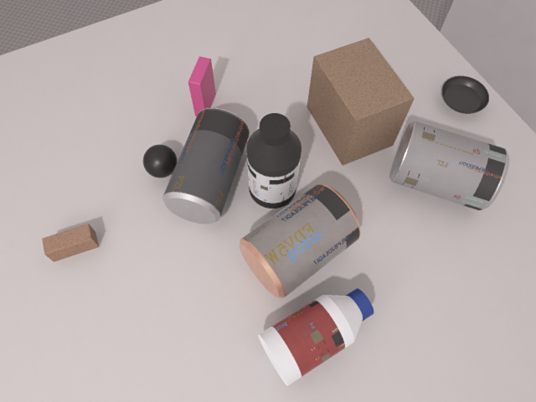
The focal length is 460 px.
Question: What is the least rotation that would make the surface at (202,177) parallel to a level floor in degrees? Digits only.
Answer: 14

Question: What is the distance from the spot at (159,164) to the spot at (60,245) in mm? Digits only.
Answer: 137

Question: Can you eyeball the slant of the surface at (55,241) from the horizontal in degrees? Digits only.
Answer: 0

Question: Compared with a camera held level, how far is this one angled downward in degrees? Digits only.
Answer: 63

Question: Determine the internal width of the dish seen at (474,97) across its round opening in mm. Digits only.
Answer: 59

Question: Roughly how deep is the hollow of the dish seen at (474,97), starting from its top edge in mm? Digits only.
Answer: 9

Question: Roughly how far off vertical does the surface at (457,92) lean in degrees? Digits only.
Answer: 90

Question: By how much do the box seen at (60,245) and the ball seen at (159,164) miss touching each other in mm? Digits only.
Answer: 88

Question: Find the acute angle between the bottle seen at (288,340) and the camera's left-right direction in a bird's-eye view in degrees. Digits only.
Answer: 31

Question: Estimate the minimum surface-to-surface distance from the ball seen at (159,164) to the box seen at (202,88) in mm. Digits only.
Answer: 67

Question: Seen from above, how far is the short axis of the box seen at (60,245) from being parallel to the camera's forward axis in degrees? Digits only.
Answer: 21

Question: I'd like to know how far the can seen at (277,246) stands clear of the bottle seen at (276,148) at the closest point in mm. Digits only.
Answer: 16

